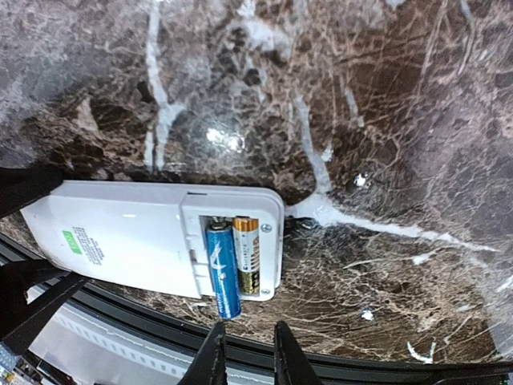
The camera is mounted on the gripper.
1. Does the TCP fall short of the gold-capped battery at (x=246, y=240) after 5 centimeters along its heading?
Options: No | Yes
No
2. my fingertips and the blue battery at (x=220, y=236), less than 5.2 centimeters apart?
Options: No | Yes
Yes
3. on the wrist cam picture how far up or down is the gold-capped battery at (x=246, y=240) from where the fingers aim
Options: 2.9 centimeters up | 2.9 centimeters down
2.9 centimeters up
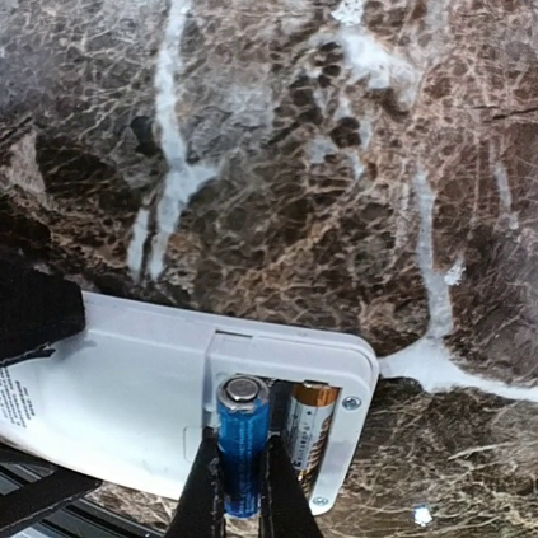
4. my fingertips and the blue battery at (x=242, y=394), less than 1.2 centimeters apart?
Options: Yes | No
No
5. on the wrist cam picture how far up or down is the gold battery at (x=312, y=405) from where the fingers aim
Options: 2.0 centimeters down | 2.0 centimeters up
2.0 centimeters up
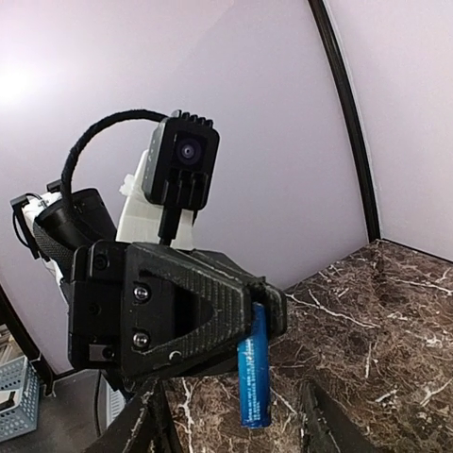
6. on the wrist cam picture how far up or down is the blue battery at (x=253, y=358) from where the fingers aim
0.5 centimeters up
